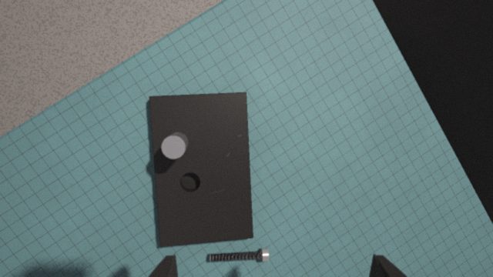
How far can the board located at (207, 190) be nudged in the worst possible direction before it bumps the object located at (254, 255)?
1.0 centimetres
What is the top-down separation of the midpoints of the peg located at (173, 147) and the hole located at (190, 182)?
2.8 centimetres
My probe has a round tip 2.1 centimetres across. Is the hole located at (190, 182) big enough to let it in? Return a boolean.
false
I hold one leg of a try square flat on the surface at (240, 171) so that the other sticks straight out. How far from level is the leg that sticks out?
90°
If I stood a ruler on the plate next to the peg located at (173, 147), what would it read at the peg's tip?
2.9 centimetres
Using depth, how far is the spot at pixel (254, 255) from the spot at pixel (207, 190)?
5.8 centimetres
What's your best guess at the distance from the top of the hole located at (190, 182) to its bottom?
0.8 centimetres
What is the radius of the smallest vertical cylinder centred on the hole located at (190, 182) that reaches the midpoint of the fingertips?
3.8 centimetres
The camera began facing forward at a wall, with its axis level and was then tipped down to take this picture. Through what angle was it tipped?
81°
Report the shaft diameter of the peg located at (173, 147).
1.3 centimetres
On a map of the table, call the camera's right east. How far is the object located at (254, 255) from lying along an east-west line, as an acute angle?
0°
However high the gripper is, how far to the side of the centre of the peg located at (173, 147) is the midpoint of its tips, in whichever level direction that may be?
5.8 centimetres
